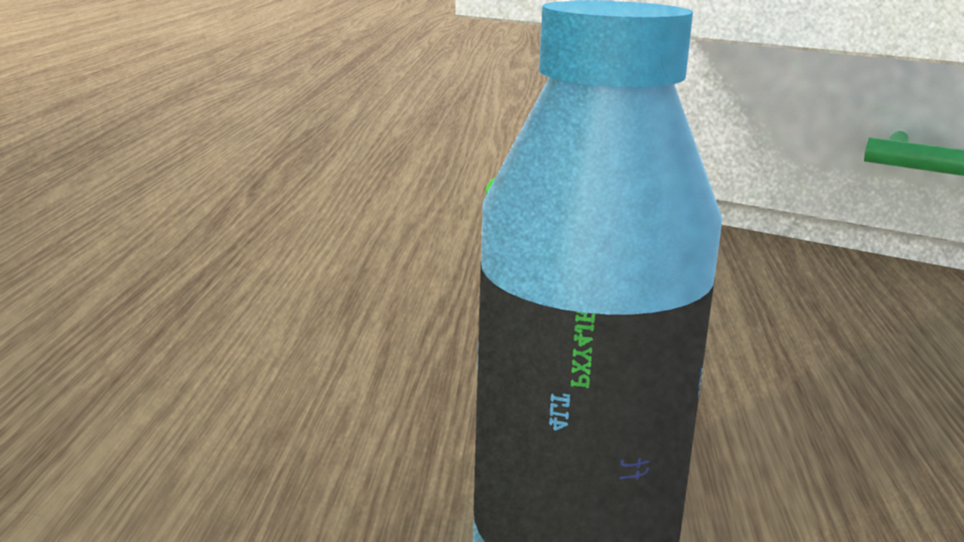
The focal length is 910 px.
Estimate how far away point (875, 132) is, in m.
0.42
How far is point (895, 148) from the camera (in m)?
0.39
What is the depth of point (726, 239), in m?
0.47
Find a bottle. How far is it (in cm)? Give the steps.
Location: (595, 289)
Edge pixels: (481, 269), (714, 277)
Apparent size = √((714 − 481)² + (277 − 269)²) = 233 px
Real size ≈ 4.9 cm
Depth = focal length × real size / apparent size = 910 × 4.9 / 233 = 19.1 cm
